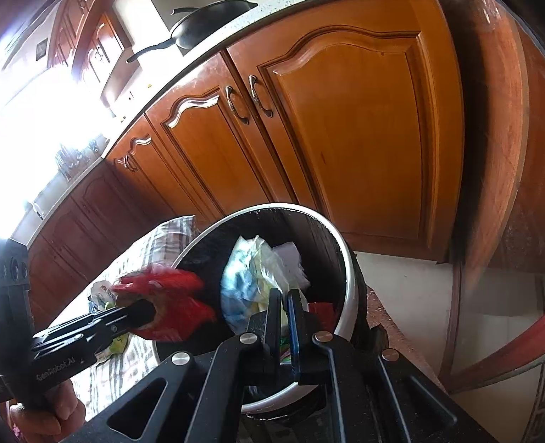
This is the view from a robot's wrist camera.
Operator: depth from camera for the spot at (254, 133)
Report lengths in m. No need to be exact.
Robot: 0.52 metres
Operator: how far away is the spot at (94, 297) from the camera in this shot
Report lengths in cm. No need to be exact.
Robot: 24 centimetres
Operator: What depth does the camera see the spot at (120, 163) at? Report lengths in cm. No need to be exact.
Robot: 104 centimetres
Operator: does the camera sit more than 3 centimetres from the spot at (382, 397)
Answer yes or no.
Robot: yes
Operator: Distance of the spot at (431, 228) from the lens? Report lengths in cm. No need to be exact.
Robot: 45 centimetres
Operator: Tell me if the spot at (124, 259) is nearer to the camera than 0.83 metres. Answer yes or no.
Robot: yes
